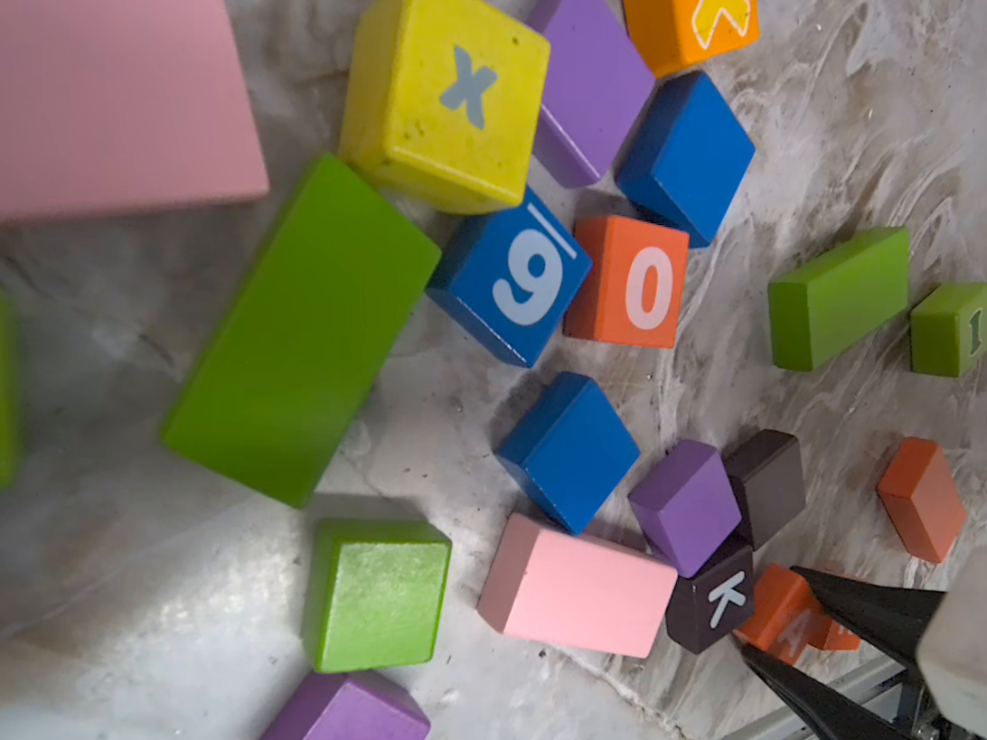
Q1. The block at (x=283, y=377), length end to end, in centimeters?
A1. about 5.9 centimeters

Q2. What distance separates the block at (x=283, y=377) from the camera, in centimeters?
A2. about 11.9 centimeters

